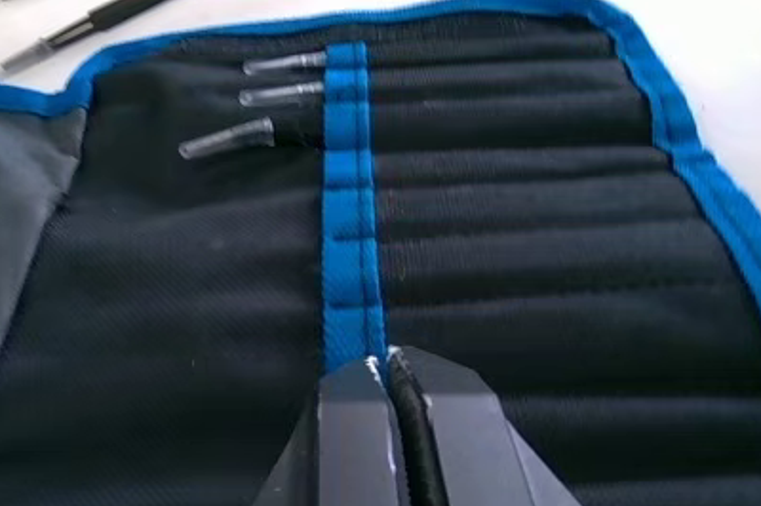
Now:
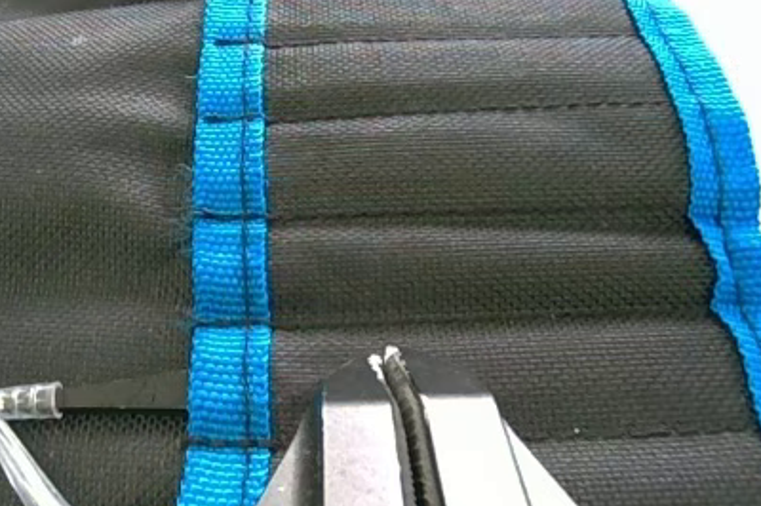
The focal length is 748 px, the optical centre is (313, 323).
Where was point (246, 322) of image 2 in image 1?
hidden
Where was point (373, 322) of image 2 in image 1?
hidden
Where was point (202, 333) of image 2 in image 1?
hidden
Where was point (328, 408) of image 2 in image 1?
on the gripper
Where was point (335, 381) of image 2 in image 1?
on the gripper
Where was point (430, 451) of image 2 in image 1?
on the gripper
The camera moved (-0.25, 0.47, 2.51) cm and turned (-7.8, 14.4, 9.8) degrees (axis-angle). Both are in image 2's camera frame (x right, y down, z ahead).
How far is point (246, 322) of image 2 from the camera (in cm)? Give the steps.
Same point in image 1: hidden, so can't triangulate
Estimated depth ≈ 11.4 cm
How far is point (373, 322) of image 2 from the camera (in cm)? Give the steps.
Same point in image 1: hidden, so can't triangulate
Estimated depth ≈ 11.6 cm
